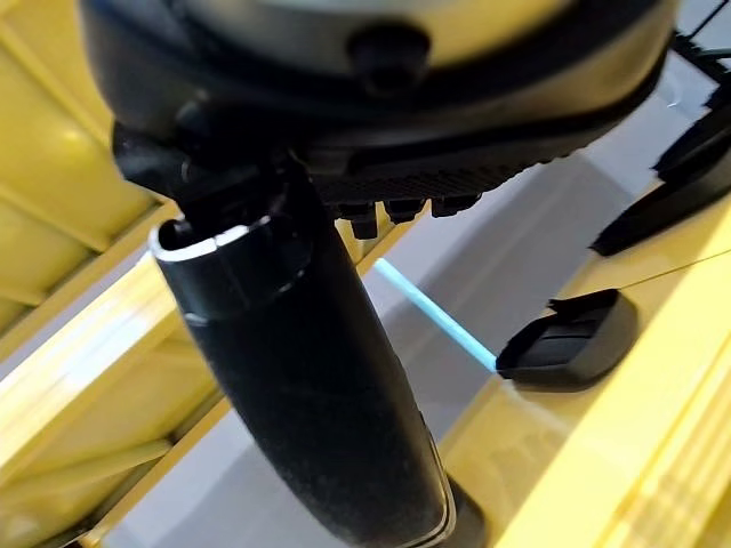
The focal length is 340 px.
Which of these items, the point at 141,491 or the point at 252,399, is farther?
the point at 141,491

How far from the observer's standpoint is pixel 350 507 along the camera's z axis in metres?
0.077

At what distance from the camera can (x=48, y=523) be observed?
47.2cm

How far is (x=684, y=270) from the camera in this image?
0.418m

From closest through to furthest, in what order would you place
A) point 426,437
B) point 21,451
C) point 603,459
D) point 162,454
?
point 426,437 < point 21,451 < point 603,459 < point 162,454

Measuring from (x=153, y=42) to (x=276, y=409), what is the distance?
0.195 ft

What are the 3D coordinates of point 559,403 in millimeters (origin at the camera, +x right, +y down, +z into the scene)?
(240, 145, 424)

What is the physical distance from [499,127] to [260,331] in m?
0.053

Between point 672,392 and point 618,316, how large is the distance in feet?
0.396

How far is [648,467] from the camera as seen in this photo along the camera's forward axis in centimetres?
26.1

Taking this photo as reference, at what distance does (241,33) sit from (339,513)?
9.0cm

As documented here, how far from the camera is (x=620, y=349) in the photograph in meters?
0.384

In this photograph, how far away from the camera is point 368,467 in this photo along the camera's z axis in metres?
0.074

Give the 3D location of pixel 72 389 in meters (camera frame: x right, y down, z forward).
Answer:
(-0.212, 0.076, 0.252)

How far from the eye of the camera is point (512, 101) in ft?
0.167

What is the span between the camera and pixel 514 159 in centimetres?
6.2

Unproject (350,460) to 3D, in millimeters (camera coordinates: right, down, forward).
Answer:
(-3, 37, 73)

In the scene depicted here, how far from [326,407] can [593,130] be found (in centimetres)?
6.9

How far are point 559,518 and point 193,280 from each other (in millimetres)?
364

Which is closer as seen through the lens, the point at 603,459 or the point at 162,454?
the point at 603,459

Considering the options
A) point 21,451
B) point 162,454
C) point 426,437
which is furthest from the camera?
point 162,454

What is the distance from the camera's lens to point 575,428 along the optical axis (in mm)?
364
